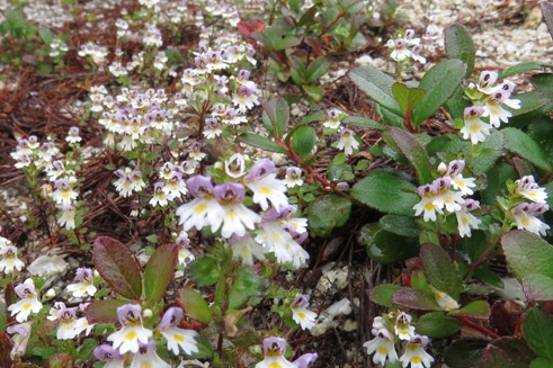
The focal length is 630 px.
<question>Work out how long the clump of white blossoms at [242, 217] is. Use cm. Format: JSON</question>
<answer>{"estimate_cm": 3}</answer>
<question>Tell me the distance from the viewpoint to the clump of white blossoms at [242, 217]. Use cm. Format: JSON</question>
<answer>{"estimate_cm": 14}</answer>
